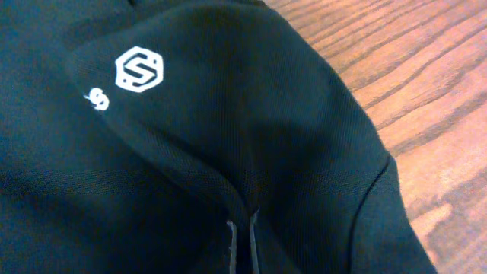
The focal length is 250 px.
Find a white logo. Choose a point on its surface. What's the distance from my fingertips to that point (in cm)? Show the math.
Where the fingertips would meet: at (240, 226), depth ≈ 9.5 cm
White logo: at (139, 61), depth ≈ 11.9 cm
Ahead = object depth - fingertip depth = 11.9 - 9.5 = 2.4 cm
Right of the fingertips ≈ -4.9 cm
Down from the fingertips ≈ -7.1 cm
Total distance = sqrt(ahead^2 + right^2 + down^2) = sqrt(2.4^2 + (-4.9)^2 + (-7.1)^2) = 9.0 cm
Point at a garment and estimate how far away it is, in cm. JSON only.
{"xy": [196, 160], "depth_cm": 10.8}
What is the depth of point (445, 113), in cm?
12.8
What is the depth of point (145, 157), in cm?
11.0
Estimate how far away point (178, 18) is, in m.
0.124
